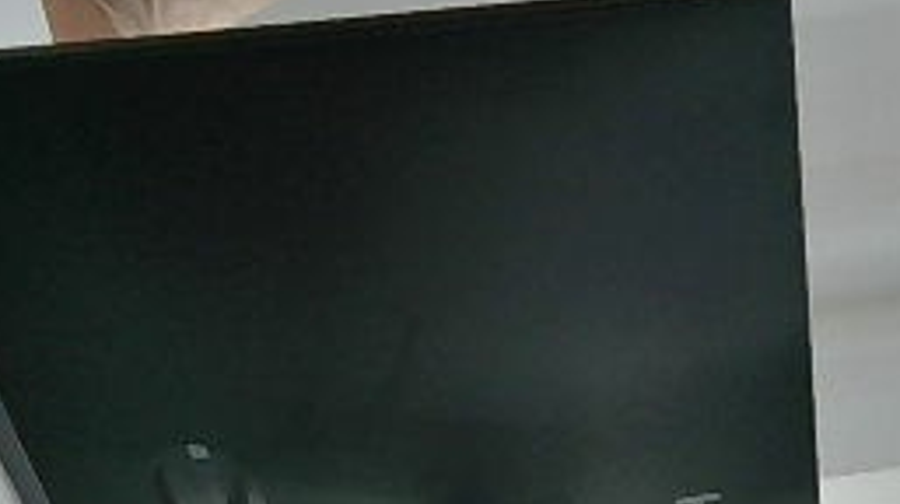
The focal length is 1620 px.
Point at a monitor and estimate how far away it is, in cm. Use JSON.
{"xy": [411, 306], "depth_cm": 59.3}
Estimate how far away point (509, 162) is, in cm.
55.4
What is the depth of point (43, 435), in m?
0.65
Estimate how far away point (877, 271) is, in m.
2.16
